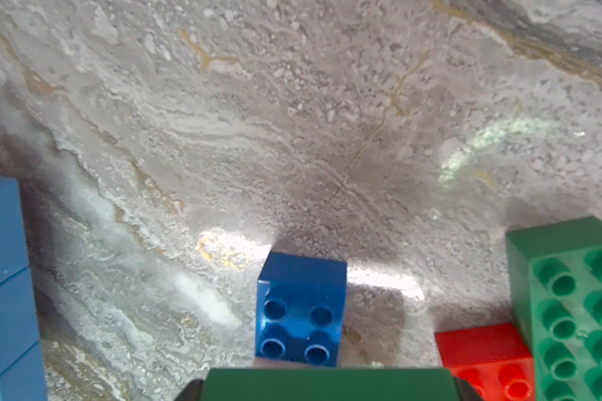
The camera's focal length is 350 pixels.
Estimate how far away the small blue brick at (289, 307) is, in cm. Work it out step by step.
Physical span ≈ 3.1 cm
Endpoints: (256, 303), (343, 315)
Span in the image = √((343 - 256)² + (315 - 303)²) = 88 px
Depth = focal length · physical span / span in the image = 350 · 3.1 / 88 = 12.3 cm
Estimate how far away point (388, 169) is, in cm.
12.7
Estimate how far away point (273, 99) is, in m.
0.12
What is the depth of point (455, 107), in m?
0.12
